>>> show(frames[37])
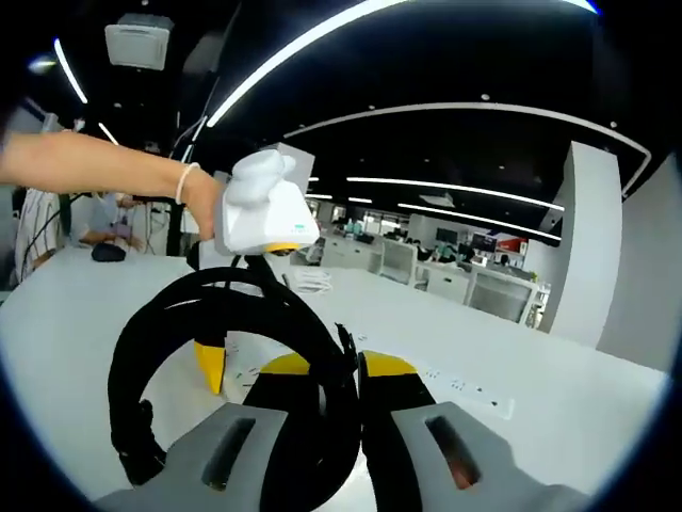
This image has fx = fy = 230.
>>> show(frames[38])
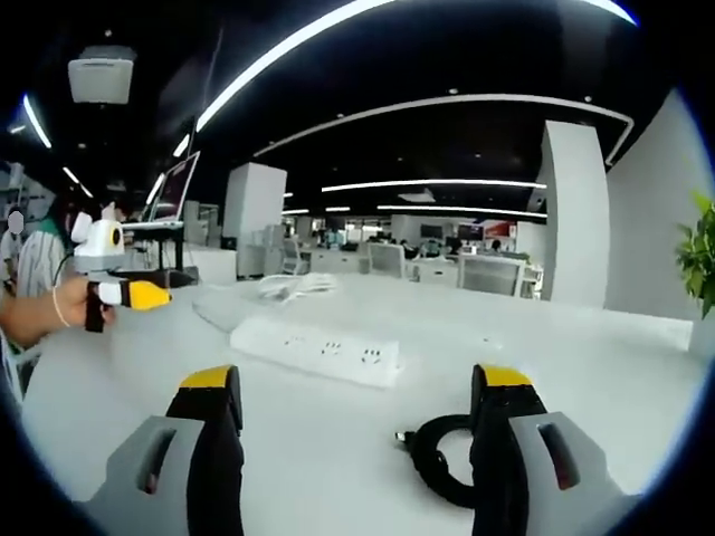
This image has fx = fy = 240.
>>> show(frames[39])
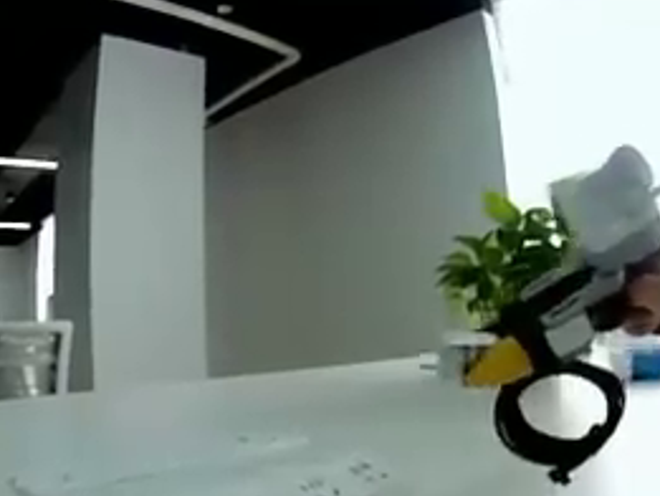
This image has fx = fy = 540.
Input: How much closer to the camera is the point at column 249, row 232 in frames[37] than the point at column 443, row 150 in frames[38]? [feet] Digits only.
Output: 10.6
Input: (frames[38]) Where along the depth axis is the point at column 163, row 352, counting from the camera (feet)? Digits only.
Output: 0.7
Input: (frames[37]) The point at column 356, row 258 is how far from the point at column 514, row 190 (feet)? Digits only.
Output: 11.4
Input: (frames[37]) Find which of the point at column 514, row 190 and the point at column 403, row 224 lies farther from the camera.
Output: point at column 403, row 224
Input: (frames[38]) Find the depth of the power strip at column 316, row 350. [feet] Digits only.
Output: 0.8
